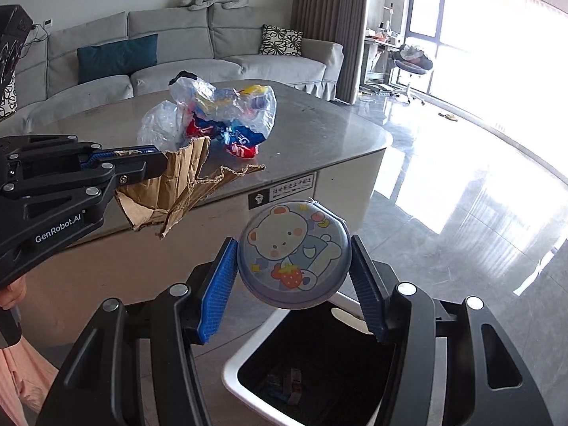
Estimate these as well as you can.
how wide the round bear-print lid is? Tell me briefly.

roughly 5.3 cm

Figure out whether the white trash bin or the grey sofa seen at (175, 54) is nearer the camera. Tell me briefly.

The white trash bin, I think.

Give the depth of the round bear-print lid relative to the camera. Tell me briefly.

Around 10.5 cm.

